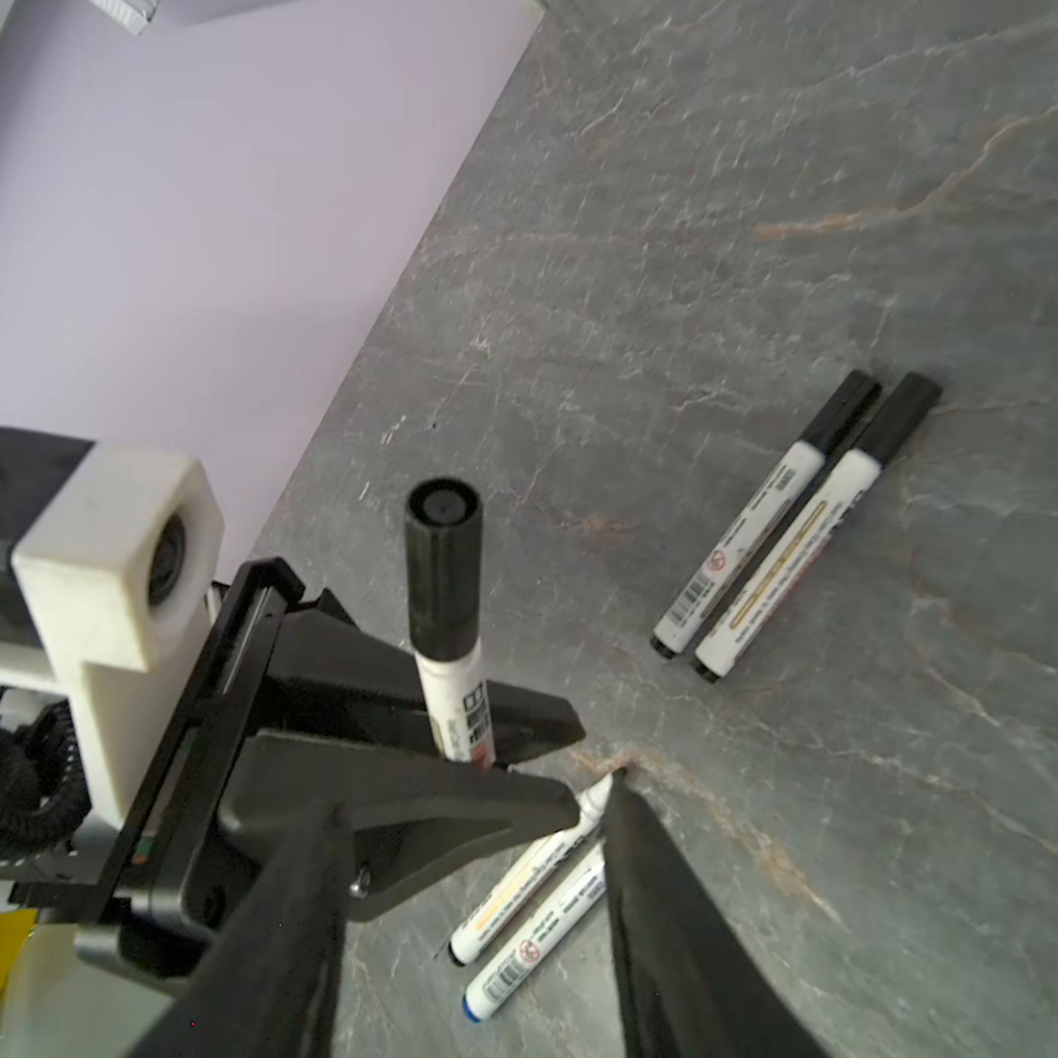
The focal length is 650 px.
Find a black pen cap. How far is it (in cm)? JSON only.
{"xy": [442, 503], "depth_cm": 10.8}
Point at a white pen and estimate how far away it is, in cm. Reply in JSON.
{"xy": [487, 927], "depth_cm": 29.7}
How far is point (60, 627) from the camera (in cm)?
11.6
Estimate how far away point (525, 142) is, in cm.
57.3
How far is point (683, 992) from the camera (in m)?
0.06
